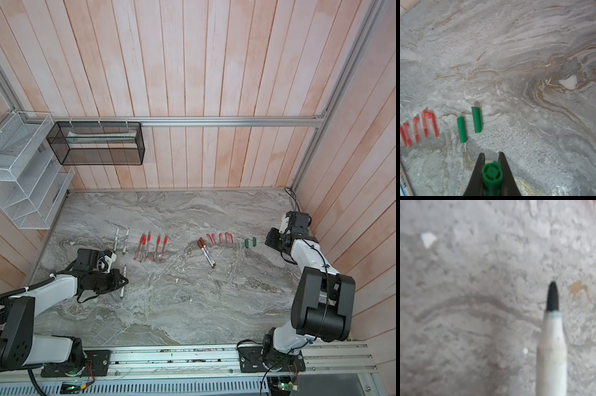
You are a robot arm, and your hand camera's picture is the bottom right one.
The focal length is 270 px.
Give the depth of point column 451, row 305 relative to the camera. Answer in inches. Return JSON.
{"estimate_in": 3.1}

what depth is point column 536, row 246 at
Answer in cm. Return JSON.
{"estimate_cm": 9.0}

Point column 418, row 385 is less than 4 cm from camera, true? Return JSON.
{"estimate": false}

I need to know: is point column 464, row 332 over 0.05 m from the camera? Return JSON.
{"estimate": true}

